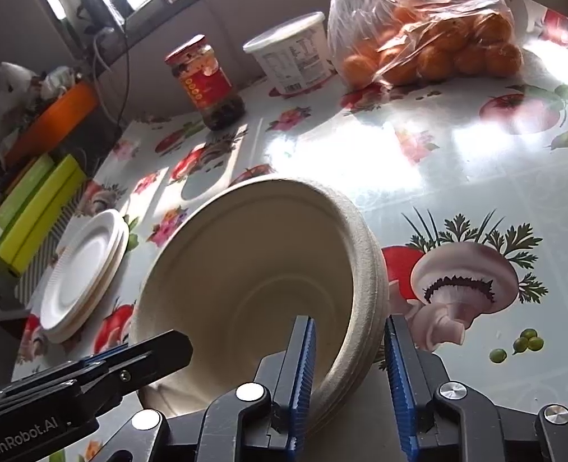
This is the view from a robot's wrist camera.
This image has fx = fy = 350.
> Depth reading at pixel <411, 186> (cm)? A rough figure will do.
22 cm or so.
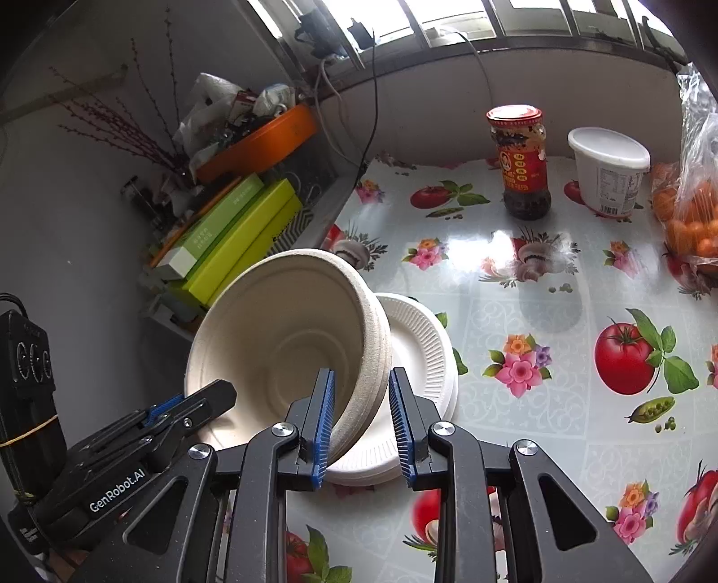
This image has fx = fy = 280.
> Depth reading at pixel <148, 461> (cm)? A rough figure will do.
7 cm or so.
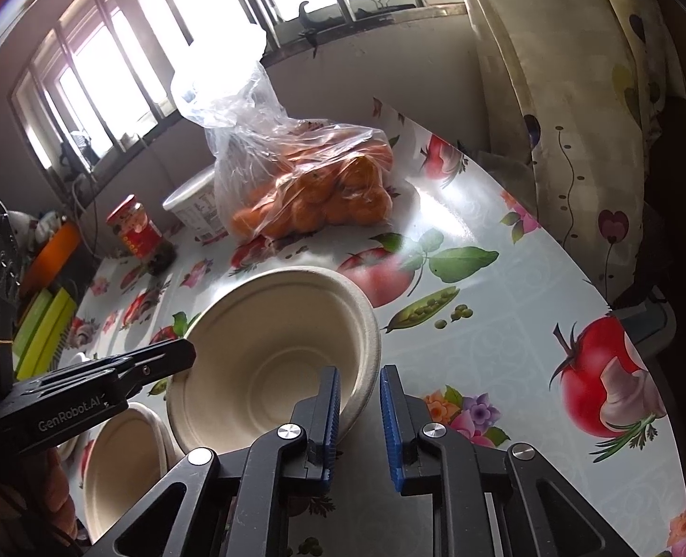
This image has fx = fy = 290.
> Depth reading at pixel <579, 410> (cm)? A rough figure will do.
10 cm or so.
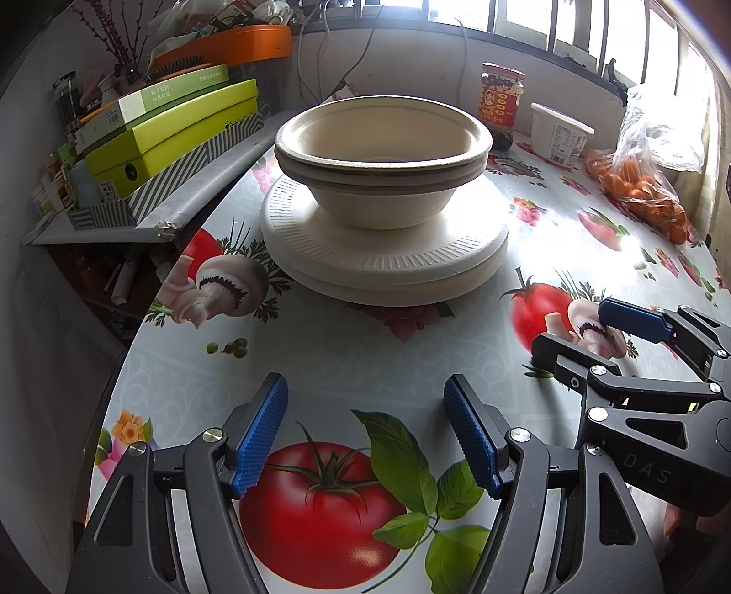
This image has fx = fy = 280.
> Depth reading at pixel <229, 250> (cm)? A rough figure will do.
18 cm or so.
